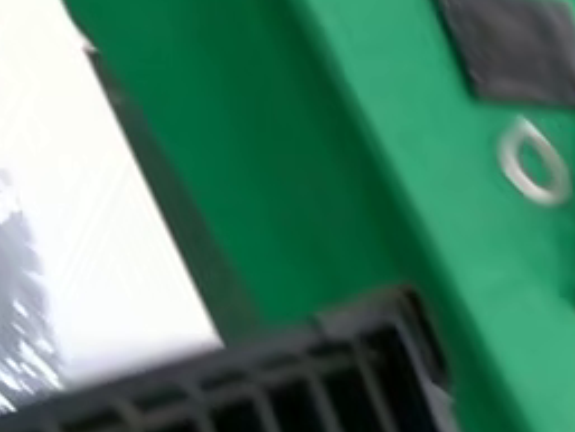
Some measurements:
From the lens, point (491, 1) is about 42 inches away.
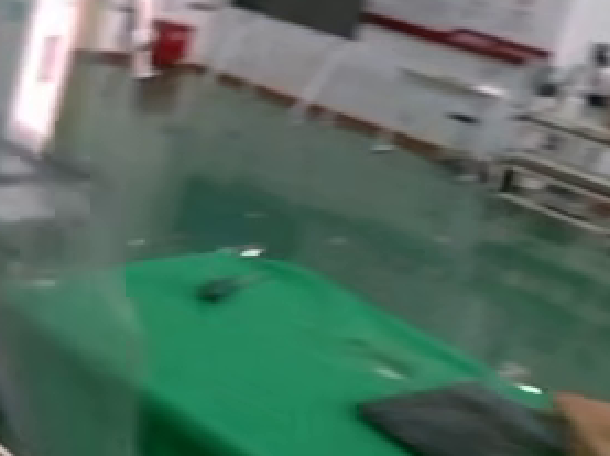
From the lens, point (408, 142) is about 311 inches away.
